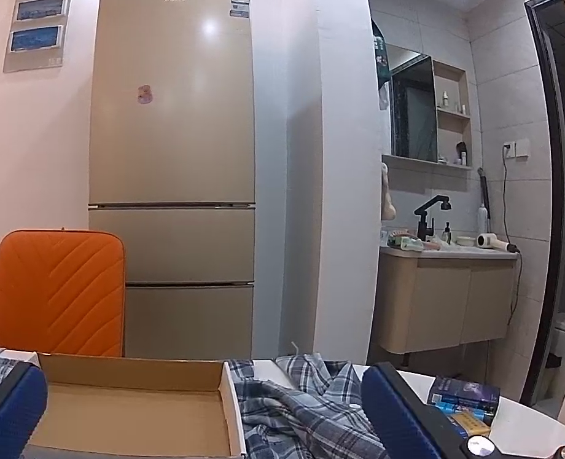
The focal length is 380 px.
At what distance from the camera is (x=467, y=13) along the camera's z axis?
1.942 metres

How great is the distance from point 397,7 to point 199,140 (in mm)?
1573

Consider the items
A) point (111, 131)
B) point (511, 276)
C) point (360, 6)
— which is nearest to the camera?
point (111, 131)

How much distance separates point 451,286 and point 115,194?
131.4 cm

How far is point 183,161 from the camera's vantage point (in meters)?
1.098

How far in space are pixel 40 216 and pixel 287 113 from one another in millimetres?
1228

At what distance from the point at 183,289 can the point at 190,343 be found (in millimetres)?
179

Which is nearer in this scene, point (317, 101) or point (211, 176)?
point (211, 176)

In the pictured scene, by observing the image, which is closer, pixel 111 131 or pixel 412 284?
pixel 111 131

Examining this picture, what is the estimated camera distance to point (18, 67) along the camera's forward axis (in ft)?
4.408

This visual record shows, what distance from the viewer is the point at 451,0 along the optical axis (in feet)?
6.170

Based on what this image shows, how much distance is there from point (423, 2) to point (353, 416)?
2355 millimetres

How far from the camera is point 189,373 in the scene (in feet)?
1.343

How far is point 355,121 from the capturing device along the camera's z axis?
132.2 centimetres

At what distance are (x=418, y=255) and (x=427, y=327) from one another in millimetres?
318

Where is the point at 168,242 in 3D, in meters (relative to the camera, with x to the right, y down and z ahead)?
(-0.341, 0.038, 1.098)

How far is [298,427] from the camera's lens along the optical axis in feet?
1.073

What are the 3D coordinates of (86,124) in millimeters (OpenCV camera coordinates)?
(-842, -483, 1462)

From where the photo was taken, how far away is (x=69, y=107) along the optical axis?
4.706 ft

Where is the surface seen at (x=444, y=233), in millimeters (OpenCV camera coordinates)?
(875, 11, 1889)

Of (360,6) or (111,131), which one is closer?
(111,131)

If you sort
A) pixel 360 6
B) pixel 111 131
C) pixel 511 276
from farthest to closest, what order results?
1. pixel 511 276
2. pixel 360 6
3. pixel 111 131

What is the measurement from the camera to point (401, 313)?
4.665 feet
